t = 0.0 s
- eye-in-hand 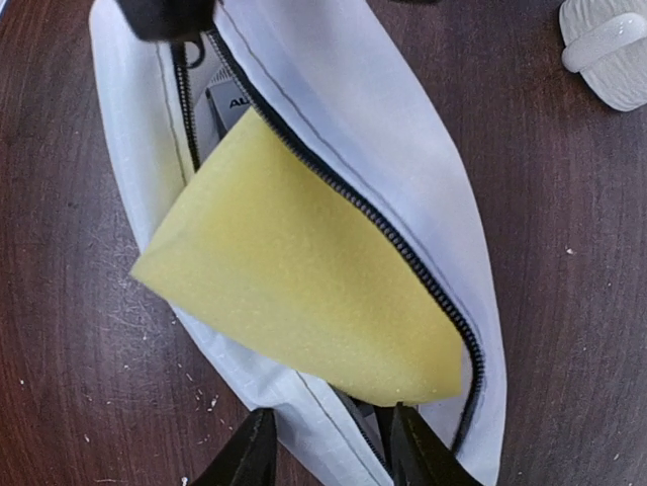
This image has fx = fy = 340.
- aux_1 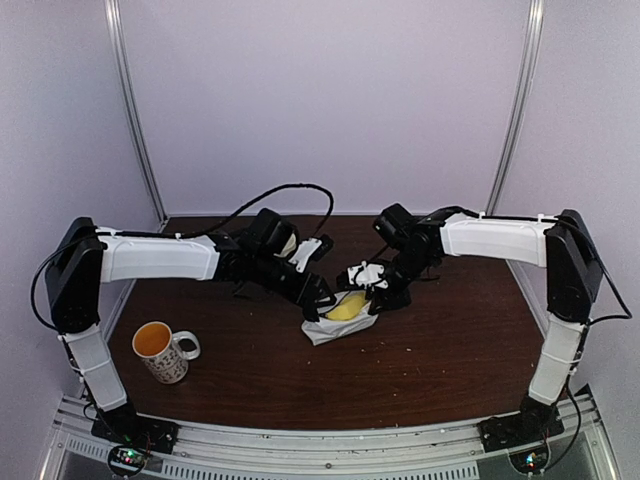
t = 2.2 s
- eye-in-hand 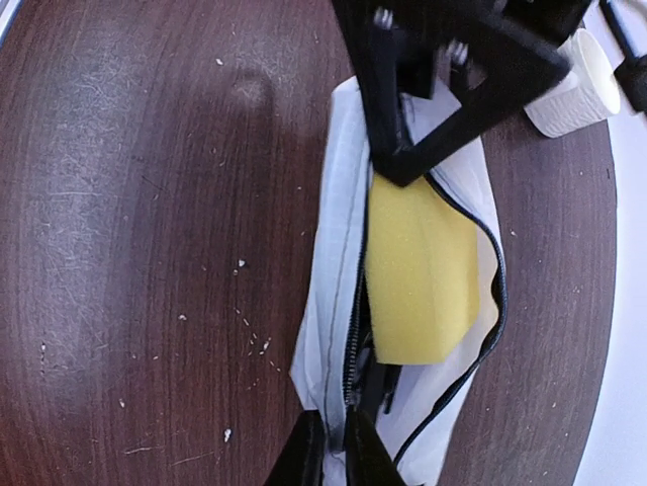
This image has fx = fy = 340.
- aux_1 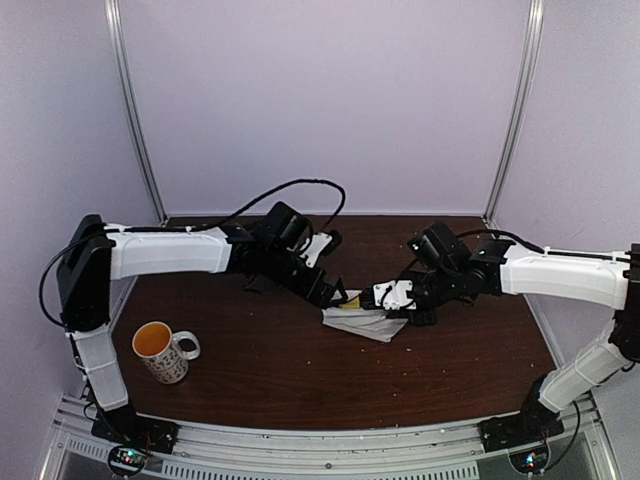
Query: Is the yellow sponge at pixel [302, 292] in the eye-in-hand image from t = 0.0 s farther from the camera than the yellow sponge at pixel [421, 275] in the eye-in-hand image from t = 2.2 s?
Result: No.
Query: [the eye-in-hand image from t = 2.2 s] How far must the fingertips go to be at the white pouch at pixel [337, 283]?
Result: Approx. 43mm.
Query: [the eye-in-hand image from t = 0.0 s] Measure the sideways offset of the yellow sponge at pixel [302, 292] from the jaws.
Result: Left by 7mm.
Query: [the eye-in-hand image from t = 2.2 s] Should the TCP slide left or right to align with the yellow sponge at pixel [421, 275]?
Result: Right.
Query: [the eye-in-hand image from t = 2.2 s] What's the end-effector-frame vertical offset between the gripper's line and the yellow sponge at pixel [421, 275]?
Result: Up by 31mm.
